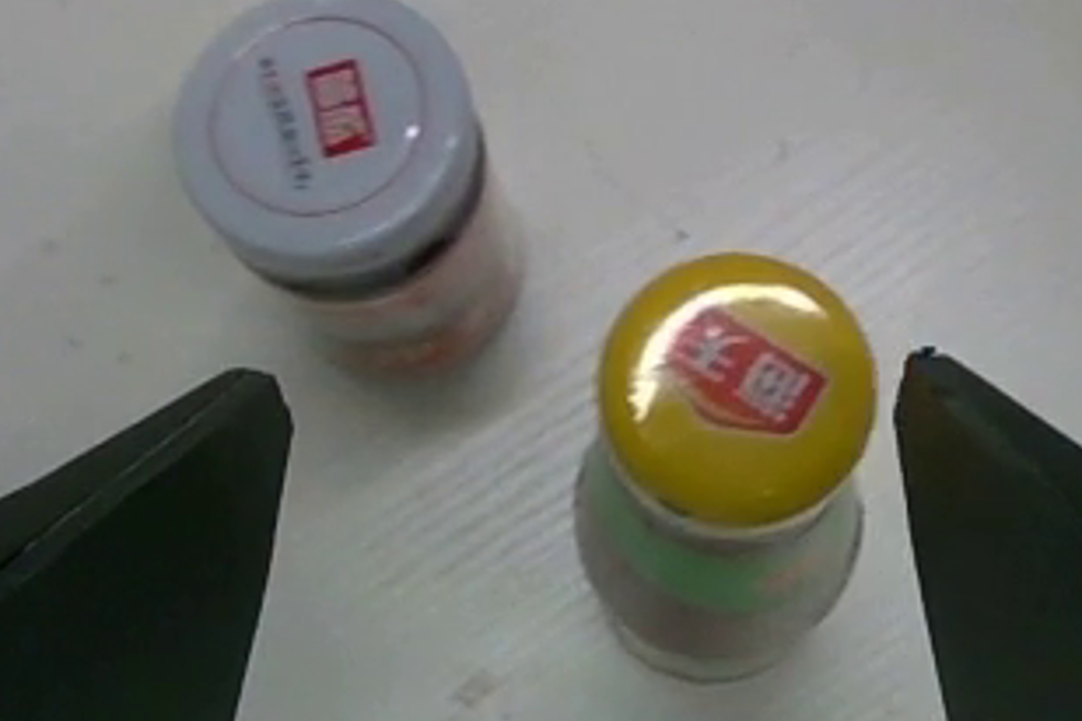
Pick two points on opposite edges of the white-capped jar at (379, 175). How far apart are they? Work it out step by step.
Real size ~ 5.6 cm
Opposite edges: (216, 228), (486, 142)
Apparent size = sqrt((486 - 216)**2 + (228 - 142)**2) = 283 px
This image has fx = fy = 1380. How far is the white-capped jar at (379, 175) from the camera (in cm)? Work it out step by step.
Depth = focal length * real size / apparent size = 1380 * 5.6 / 283 = 27.3 cm
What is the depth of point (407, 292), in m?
0.300
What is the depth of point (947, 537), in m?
0.128
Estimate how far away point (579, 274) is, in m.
0.368
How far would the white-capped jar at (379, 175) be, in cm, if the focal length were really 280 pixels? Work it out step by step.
Depth = focal length * real size / apparent size = 280 * 5.6 / 283 = 5.5 cm
